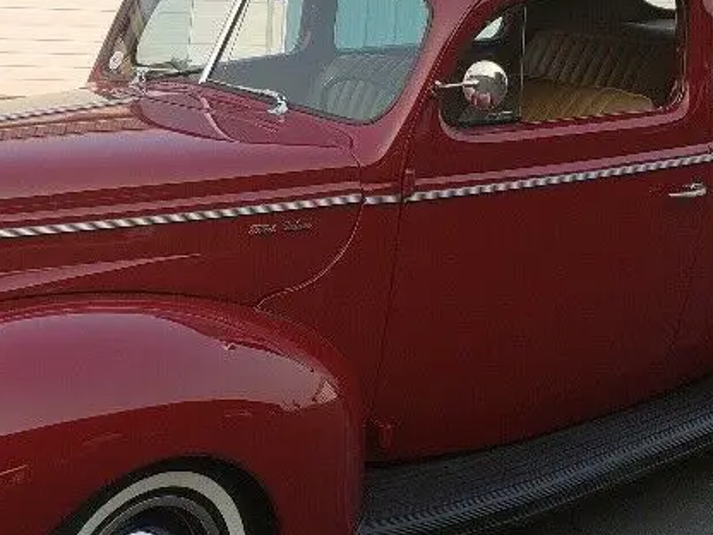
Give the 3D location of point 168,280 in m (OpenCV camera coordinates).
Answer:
(-0.42, 0.03, 3.00)

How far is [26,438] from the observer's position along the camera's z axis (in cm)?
247

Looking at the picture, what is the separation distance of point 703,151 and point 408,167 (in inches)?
44.3

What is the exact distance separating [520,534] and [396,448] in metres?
0.67

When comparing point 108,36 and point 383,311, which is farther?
point 108,36

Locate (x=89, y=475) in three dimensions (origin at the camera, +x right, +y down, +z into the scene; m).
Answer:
(-0.52, 0.41, 2.56)

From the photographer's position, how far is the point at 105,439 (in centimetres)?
256

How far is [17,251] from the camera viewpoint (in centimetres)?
282

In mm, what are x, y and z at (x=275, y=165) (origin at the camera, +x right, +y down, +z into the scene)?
(-193, -238, 3145)

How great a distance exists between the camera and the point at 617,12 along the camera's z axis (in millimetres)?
3907

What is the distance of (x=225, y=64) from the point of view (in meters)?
3.69

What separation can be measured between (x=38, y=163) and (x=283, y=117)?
72 centimetres

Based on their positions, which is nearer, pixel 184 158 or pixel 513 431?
pixel 184 158

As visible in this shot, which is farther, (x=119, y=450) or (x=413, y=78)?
(x=413, y=78)

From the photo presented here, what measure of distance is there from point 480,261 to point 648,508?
1.24 meters

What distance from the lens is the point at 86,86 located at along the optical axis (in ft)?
13.4

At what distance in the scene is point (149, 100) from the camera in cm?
367

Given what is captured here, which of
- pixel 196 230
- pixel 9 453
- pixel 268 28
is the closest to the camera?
pixel 9 453

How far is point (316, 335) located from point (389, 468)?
542mm

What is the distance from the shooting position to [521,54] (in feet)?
12.0

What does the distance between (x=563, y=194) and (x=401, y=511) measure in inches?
37.9

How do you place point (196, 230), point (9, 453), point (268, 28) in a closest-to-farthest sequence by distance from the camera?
point (9, 453)
point (196, 230)
point (268, 28)

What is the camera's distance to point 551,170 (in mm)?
3594
